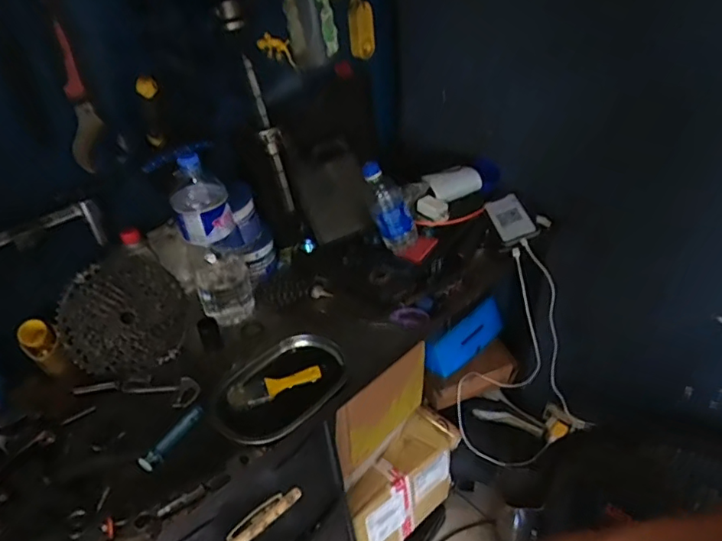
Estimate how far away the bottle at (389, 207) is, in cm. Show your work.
Endpoints: (369, 161), (406, 248)
Actual span ≈ 17.1 cm
Apparent span = √((406 - 369)² + (248 - 161)²) = 95 px
Focal length ≈ 550 px
Distance from the camera = focal length × actual span / apparent span = 550 × 17.1 / 95 = 99.0 cm
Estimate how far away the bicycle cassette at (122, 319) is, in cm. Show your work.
Endpoints: (56, 312), (188, 312)
Actual span ≈ 21.5 cm
Apparent span = 188 - 56 = 132 px
Distance from the camera = focal length × actual span / apparent span = 550 × 21.5 / 132 = 89.6 cm
